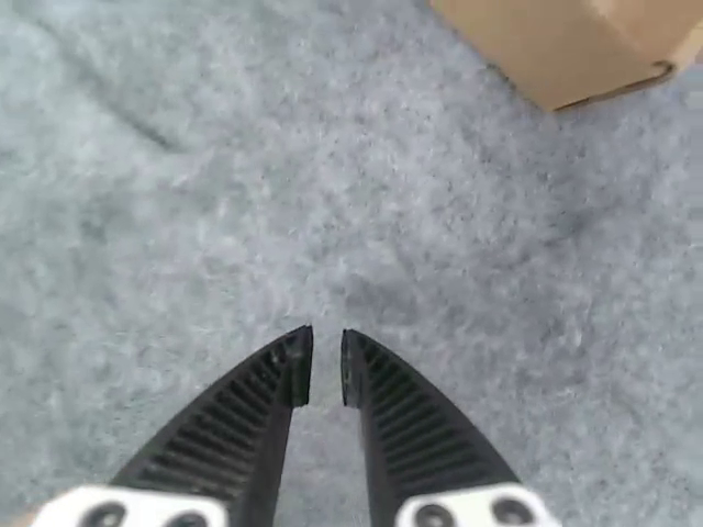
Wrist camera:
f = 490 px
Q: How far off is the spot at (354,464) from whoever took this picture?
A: 0.17 m.
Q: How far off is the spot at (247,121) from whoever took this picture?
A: 0.16 m.
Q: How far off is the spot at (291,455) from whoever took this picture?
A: 0.17 m.
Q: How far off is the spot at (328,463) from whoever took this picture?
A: 0.17 m.
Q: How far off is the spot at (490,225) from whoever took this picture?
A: 0.17 m.
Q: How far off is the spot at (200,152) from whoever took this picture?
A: 0.15 m.
